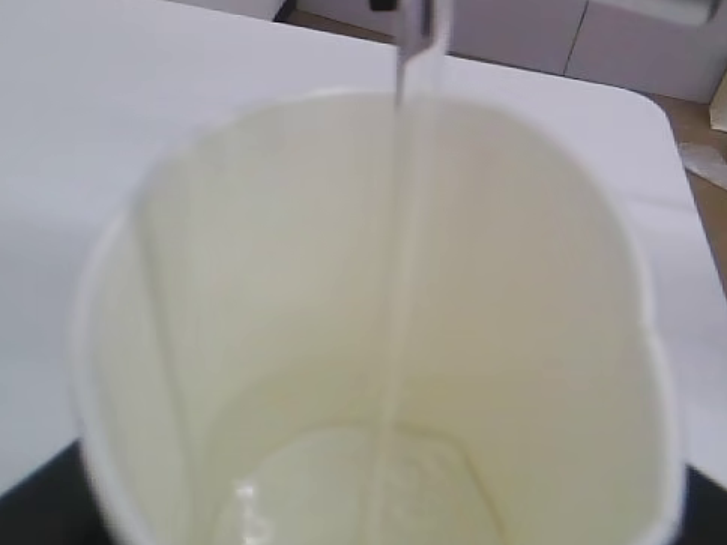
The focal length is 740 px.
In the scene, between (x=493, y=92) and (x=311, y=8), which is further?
(x=311, y=8)

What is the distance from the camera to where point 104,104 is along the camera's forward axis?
39.6 cm

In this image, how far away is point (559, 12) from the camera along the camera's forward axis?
195.6cm

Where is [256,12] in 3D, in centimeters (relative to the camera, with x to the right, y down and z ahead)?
(-25.4, -61.4, 171.0)

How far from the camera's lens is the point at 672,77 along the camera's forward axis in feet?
6.751

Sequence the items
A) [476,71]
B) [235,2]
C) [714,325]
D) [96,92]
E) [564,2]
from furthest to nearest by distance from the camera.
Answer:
1. [564,2]
2. [235,2]
3. [476,71]
4. [96,92]
5. [714,325]

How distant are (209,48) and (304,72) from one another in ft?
0.208

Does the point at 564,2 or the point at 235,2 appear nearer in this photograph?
the point at 235,2

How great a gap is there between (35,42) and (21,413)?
27.4 centimetres

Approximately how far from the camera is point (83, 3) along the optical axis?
0.482m

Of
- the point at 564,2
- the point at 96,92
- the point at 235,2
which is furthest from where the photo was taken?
the point at 564,2

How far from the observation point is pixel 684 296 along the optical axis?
0.338 m

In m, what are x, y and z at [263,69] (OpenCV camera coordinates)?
(-0.062, -0.125, 0.448)

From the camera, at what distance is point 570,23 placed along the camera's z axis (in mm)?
1972

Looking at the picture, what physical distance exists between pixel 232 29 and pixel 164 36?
0.150ft

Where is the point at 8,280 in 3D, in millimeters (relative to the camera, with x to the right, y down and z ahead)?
(-141, 3, 294)

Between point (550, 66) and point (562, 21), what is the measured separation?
0.442ft

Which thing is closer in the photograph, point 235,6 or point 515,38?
point 235,6

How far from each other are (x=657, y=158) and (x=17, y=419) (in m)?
0.351

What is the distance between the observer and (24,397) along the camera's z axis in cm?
25.6

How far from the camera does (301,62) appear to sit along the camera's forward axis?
461 mm

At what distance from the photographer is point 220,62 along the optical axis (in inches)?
17.62

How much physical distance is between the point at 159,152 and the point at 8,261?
0.099 metres
